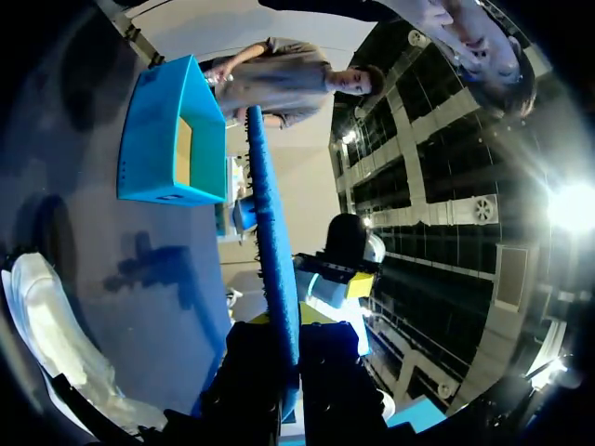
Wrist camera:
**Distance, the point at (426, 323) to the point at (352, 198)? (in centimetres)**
464.9 centimetres

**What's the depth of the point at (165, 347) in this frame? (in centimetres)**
32.6 centimetres

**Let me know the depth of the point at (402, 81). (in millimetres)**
3302 millimetres

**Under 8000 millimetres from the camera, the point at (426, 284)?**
yes

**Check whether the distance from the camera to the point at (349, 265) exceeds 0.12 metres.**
yes

